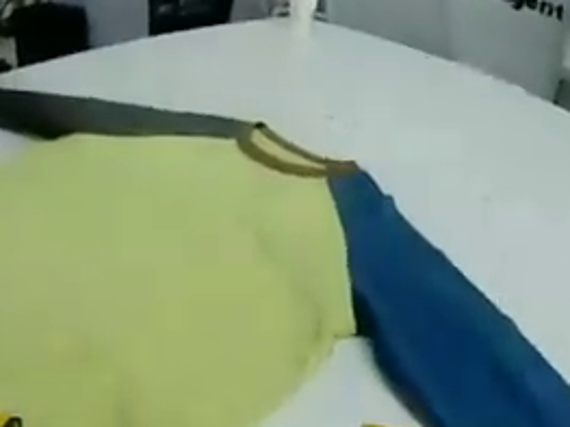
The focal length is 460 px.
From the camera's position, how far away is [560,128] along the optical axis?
0.746 m

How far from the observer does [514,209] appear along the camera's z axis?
0.463 m

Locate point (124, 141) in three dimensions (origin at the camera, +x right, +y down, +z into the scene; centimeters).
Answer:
(-16.6, -7.6, 45.8)

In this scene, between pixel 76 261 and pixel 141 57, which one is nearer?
pixel 76 261

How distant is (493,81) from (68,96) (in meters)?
0.854

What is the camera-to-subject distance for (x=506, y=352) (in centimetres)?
28.9

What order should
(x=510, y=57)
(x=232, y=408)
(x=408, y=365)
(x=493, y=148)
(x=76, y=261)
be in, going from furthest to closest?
(x=510, y=57)
(x=493, y=148)
(x=76, y=261)
(x=408, y=365)
(x=232, y=408)

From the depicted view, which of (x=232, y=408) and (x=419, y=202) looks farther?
(x=419, y=202)

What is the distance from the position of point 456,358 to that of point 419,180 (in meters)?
0.236

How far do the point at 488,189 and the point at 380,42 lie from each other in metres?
0.677

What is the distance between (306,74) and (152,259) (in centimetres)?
50.3

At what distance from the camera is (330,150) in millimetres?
503

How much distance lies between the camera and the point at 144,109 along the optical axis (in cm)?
53.8

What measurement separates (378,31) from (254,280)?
3.717 ft

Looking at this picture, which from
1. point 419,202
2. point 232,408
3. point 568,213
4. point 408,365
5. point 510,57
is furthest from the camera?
point 510,57

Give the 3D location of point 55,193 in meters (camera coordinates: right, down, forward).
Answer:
(-0.199, -0.018, 0.365)

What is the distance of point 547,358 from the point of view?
29.1cm

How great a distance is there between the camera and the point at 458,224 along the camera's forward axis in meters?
0.420

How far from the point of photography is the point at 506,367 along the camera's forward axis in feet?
0.910

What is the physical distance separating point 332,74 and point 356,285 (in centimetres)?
51.3

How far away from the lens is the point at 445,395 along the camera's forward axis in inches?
9.97

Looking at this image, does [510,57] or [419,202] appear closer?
[419,202]

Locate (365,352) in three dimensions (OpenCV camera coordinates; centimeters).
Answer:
(5.3, 8.6, 27.9)
